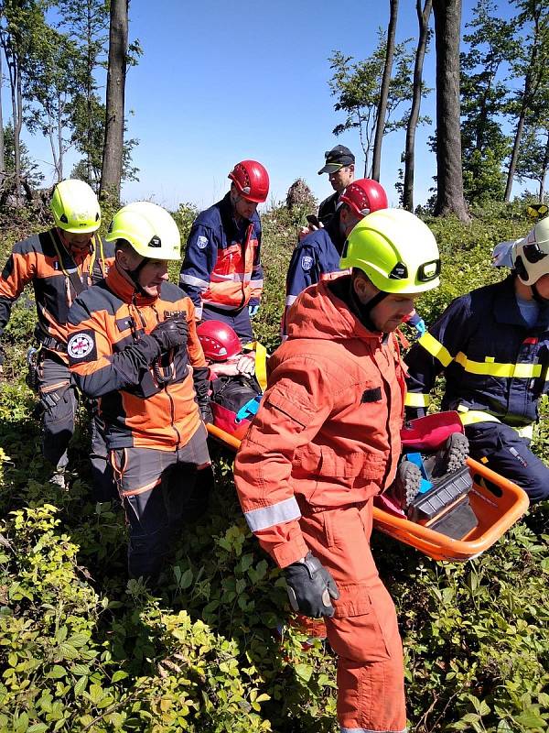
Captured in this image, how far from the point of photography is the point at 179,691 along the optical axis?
2242 mm

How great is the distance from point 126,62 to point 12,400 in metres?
11.3

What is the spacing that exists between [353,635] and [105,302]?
2.06 m

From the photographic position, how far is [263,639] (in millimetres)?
2662

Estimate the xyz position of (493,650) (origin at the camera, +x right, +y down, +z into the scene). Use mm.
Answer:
(1101, 1427, 2611)

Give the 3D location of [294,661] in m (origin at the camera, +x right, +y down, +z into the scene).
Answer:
(0.10, 1.50, 2.65)

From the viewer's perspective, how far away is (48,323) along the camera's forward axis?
4.18m

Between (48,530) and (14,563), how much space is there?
36 cm

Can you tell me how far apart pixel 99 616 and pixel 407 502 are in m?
1.84

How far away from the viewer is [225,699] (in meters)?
2.13

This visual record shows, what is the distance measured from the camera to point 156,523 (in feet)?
10.2

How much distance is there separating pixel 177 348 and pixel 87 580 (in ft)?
5.19

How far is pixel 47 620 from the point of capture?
2604mm

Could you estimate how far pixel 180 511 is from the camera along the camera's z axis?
11.0 ft

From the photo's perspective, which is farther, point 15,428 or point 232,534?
point 15,428

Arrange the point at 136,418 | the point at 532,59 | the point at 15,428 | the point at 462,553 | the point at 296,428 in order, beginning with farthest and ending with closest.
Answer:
the point at 532,59 → the point at 15,428 → the point at 136,418 → the point at 462,553 → the point at 296,428

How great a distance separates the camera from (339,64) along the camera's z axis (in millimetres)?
27672

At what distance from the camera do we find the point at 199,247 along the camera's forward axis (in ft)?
13.8

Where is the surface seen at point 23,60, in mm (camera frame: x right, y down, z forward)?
(-14168, -17213, 29328)

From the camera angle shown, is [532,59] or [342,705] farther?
[532,59]

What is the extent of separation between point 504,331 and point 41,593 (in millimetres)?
3048

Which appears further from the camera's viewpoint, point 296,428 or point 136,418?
point 136,418

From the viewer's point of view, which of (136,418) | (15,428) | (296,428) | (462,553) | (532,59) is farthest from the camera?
(532,59)
